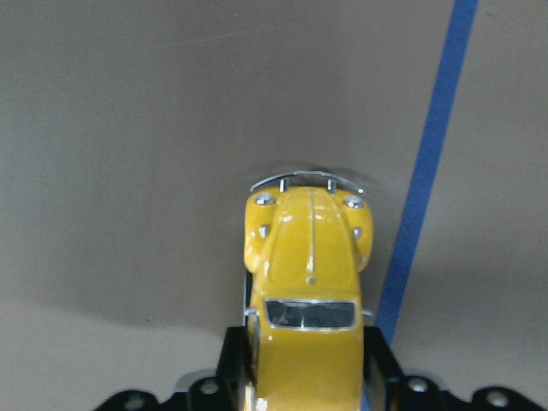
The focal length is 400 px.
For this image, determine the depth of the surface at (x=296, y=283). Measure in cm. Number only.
13.6

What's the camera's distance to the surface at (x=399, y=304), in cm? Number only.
17.7

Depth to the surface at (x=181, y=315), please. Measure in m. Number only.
0.168

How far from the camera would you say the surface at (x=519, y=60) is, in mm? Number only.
166

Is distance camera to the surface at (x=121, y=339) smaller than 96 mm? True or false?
false

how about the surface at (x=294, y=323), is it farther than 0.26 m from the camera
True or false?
false

